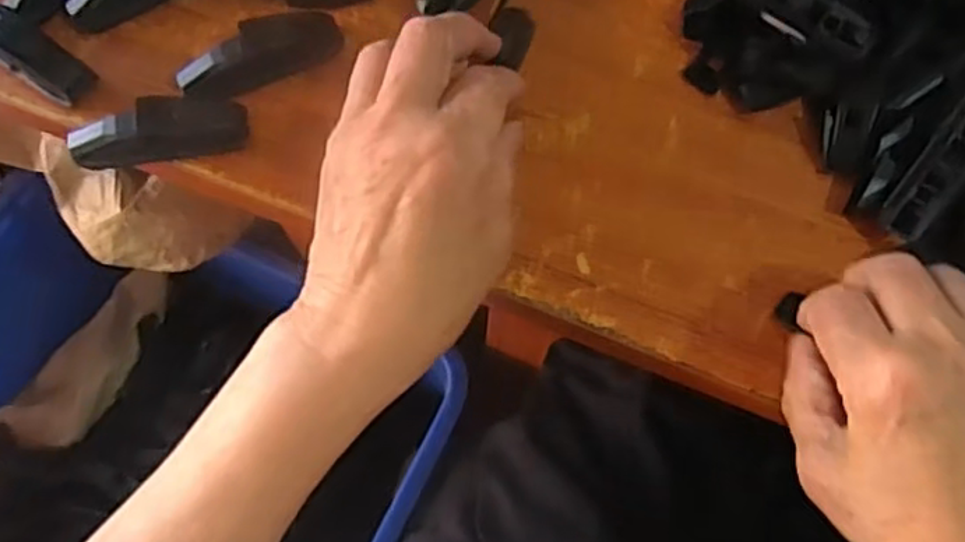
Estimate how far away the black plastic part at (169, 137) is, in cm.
35.9
